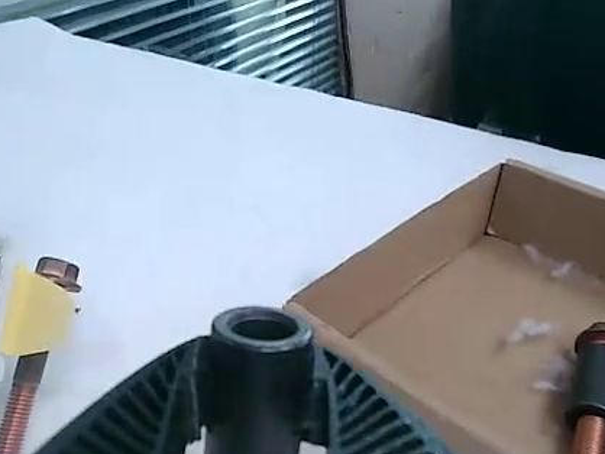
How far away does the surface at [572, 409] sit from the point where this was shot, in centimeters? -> Approx. 23.2 cm
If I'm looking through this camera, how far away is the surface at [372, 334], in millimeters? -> Approx. 274 mm
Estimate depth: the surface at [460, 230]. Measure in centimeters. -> Approx. 32.0 cm
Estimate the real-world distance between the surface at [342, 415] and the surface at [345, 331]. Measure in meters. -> Approx. 0.167 m
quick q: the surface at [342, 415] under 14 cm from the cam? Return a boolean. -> True
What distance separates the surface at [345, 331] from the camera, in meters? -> Approx. 0.269 m
